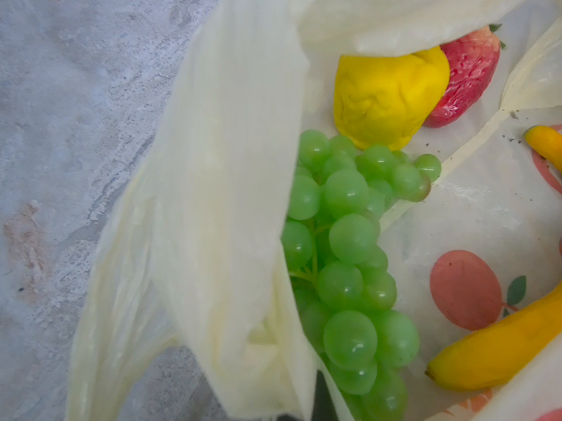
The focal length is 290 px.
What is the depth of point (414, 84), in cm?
15.7
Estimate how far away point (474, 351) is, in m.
0.137
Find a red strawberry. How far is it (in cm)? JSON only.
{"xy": [473, 52], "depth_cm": 19.2}
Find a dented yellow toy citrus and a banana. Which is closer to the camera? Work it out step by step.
Dented yellow toy citrus: at (389, 90), depth ≈ 15.7 cm
Banana: at (482, 361), depth ≈ 13.4 cm
Depths: 13.4 < 15.7
Answer: banana
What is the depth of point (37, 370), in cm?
14.1
